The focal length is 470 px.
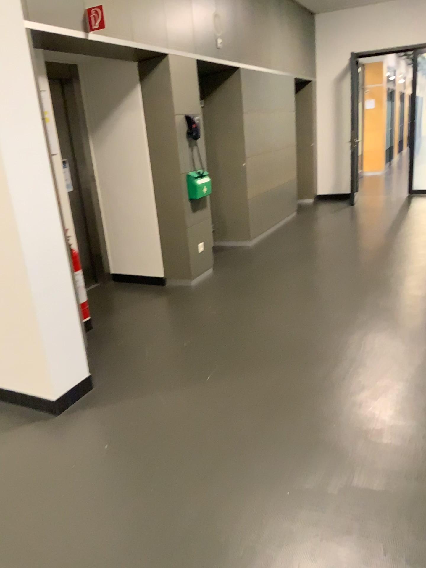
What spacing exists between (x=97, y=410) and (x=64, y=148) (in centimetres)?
281

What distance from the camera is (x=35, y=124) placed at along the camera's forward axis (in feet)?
7.84

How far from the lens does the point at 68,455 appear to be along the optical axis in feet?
7.56

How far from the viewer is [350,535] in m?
1.72

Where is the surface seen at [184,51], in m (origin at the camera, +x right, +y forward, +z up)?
(-0.25, 4.23, 2.03)

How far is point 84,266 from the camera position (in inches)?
193

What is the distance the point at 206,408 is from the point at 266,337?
38.5 inches

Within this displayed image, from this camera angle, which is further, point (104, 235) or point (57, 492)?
point (104, 235)

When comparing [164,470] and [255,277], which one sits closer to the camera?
[164,470]

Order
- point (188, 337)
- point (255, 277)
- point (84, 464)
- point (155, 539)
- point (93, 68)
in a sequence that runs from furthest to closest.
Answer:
1. point (255, 277)
2. point (93, 68)
3. point (188, 337)
4. point (84, 464)
5. point (155, 539)

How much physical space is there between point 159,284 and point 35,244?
2.34m

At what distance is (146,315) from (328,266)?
81.3 inches

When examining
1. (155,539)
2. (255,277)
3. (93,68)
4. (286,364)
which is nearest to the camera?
(155,539)

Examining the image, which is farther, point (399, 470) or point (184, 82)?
point (184, 82)

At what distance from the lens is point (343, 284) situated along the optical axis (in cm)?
442

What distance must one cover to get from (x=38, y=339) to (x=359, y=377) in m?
1.84

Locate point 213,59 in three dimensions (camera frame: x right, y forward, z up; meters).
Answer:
(0.01, 4.59, 2.12)

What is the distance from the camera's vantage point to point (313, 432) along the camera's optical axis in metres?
2.31

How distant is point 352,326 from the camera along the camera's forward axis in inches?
138

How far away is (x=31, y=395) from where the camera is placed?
269 centimetres

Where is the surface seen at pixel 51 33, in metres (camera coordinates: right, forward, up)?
(-0.98, 2.88, 1.49)

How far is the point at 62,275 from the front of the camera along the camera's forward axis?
263 centimetres

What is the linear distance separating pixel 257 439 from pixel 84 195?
129 inches
